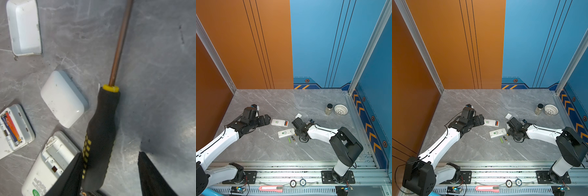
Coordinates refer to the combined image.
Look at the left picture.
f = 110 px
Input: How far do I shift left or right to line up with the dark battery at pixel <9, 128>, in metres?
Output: 0.14 metres left, roughly.
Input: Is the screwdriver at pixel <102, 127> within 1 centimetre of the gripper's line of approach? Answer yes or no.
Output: no
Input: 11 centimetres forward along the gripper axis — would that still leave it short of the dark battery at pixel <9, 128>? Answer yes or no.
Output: no
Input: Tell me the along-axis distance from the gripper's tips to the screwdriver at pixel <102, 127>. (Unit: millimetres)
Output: Looks like 8 millimetres.
